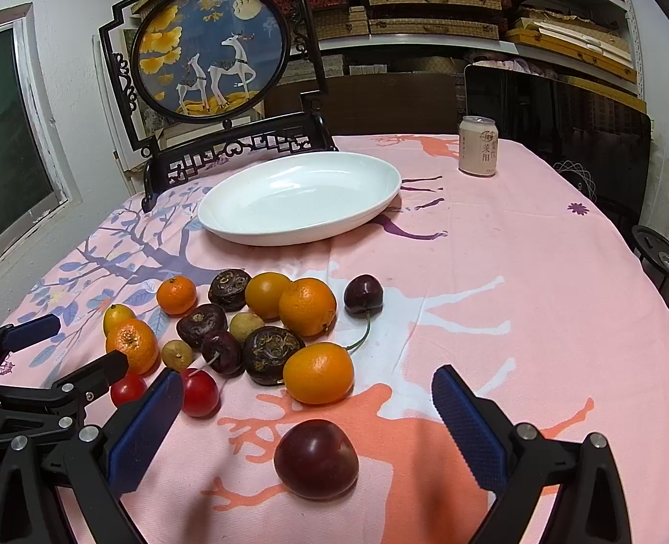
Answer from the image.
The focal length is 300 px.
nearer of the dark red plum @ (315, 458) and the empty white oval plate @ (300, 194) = dark red plum
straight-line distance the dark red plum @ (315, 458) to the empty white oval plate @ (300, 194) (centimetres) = 35.6
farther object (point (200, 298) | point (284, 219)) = point (284, 219)
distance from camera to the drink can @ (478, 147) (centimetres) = 39.5
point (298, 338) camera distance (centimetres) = 19.9
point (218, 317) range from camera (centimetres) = 21.6
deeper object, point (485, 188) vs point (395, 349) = point (485, 188)
